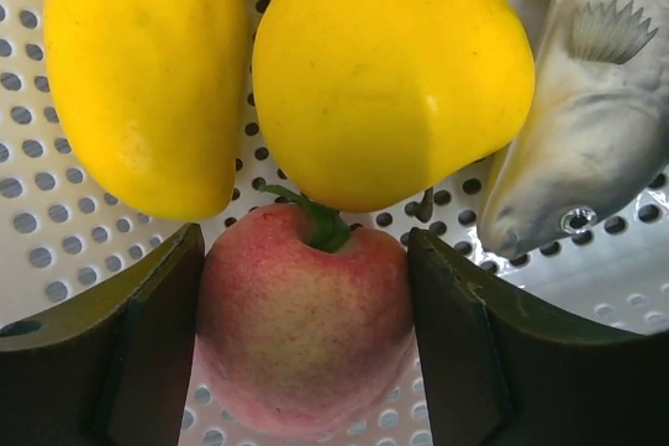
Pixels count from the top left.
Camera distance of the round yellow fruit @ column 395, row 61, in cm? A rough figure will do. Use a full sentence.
The round yellow fruit @ column 395, row 61 has a depth from the camera of 11 cm.

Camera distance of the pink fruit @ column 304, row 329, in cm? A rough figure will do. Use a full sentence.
The pink fruit @ column 304, row 329 has a depth from the camera of 12 cm.

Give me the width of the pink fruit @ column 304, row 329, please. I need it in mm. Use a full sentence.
To grasp the pink fruit @ column 304, row 329, the gripper must open about 57 mm.

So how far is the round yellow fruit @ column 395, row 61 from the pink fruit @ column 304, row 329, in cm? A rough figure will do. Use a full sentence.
Measured in 3D, the distance from the round yellow fruit @ column 395, row 61 to the pink fruit @ column 304, row 329 is 7 cm.

